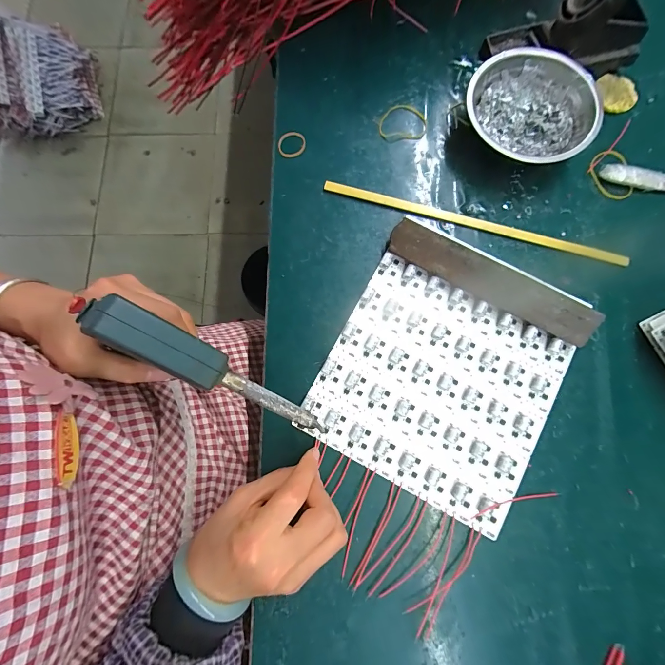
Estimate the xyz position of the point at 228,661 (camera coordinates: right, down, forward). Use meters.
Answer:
(-0.076, 0.243, 0.233)

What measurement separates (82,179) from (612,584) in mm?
1633

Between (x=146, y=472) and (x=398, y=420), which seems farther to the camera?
(x=398, y=420)

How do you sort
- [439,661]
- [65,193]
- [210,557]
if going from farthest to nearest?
[65,193] → [439,661] → [210,557]

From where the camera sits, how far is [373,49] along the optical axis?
362 mm

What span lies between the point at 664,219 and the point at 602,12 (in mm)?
208

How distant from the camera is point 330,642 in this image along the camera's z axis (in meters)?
0.260

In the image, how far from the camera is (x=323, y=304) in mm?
313

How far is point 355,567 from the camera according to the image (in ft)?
0.879

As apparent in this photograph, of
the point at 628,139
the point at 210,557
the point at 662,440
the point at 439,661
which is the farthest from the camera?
the point at 628,139

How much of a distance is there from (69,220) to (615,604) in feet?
5.236

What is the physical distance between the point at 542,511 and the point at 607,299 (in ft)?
0.697

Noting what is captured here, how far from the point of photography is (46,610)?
0.511ft

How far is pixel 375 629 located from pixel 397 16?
620 mm

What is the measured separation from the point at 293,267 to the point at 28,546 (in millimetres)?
260

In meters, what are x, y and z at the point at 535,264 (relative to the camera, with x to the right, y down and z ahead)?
(0.207, -0.069, 0.321)

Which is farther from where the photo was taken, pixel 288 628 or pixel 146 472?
pixel 288 628

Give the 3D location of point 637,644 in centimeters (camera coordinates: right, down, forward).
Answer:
(25.2, 25.7, 26.1)

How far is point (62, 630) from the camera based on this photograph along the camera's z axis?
0.163 meters

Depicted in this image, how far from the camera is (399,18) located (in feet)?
1.207

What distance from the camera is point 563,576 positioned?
0.271 metres

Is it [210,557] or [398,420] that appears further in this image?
[398,420]

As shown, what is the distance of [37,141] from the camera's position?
1.237 m
